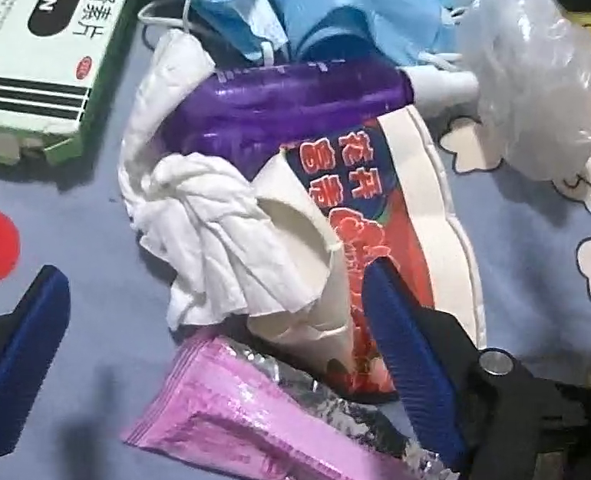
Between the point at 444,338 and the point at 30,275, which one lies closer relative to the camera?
the point at 444,338

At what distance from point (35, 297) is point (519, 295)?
0.559 ft

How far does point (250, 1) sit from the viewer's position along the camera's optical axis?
0.172 metres

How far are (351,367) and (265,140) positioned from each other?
0.081 meters

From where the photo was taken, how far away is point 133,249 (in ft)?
0.532

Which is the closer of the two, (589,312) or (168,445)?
(168,445)

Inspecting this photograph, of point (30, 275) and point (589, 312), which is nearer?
point (30, 275)

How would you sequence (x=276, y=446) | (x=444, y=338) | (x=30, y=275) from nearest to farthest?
1. (x=444, y=338)
2. (x=276, y=446)
3. (x=30, y=275)

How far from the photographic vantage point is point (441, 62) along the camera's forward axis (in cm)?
18.9

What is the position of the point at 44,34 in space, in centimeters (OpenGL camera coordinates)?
(-10.1, 8.2, -15.9)

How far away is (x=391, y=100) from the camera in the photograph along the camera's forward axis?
17.2cm

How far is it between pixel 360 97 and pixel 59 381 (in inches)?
5.82

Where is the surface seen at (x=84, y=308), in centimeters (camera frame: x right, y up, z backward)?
(-7.2, -2.6, -15.2)

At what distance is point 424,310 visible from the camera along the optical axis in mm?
100

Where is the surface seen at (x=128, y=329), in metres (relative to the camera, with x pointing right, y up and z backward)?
(-0.056, -0.032, -0.154)

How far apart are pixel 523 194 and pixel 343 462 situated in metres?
0.135

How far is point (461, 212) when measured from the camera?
187 mm

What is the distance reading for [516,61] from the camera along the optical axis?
0.163 meters

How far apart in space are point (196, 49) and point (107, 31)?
49mm

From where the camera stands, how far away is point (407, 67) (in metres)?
0.175

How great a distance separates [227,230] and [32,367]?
6.9cm

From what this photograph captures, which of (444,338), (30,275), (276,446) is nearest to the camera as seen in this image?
(444,338)

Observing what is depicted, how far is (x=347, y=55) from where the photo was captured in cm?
17.6
